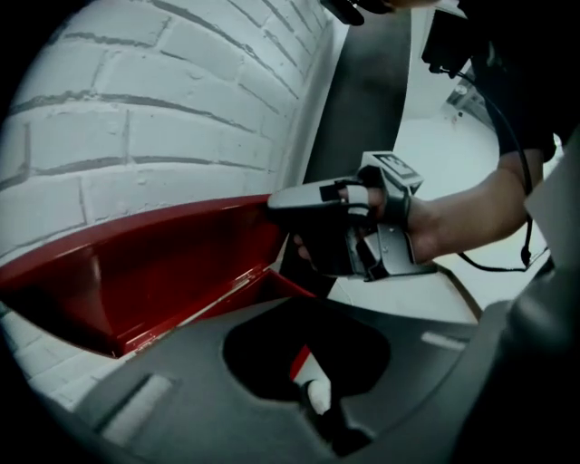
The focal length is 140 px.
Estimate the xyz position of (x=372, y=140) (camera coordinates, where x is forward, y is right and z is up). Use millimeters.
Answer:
(276, 200, 224)

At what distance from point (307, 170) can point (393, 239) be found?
0.32 metres

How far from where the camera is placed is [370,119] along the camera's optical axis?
0.26 m

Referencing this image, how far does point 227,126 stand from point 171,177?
112 mm

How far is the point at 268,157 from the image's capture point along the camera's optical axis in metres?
0.27

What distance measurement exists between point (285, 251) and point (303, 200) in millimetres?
364

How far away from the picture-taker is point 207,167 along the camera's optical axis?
0.17m

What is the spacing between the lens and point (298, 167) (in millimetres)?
349

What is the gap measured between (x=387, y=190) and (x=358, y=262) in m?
0.08

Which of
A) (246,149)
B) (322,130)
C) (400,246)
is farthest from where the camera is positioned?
(322,130)

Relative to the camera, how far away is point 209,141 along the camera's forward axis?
0.16 metres

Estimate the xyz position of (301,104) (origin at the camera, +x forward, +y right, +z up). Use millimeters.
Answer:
(263, 24, 308)

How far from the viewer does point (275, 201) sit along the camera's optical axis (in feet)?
0.45

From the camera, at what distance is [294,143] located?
0.31m

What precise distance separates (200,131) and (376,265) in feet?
0.84

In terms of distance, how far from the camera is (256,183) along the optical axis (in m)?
0.28

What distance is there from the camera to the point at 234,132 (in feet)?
0.60

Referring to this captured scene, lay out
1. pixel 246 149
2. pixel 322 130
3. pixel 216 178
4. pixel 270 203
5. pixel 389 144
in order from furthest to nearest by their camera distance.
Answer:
pixel 322 130 → pixel 389 144 → pixel 246 149 → pixel 216 178 → pixel 270 203

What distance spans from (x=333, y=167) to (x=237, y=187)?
24.8cm

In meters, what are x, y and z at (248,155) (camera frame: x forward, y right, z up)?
(0.229, -0.079, 0.140)

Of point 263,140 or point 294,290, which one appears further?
point 294,290

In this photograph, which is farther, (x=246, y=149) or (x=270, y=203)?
(x=246, y=149)

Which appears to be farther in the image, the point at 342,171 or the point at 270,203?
the point at 342,171
